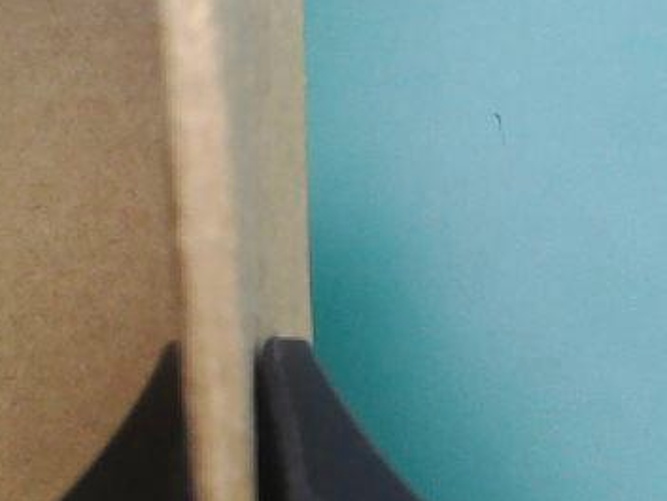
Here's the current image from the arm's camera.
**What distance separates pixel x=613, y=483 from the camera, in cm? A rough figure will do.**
33 cm

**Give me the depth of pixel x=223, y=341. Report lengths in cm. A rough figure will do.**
9 cm

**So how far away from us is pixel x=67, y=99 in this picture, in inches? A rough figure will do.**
6 in

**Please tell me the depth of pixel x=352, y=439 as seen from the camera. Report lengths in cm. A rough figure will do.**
10 cm

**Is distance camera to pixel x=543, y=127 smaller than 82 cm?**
yes

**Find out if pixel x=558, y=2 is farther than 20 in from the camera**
no

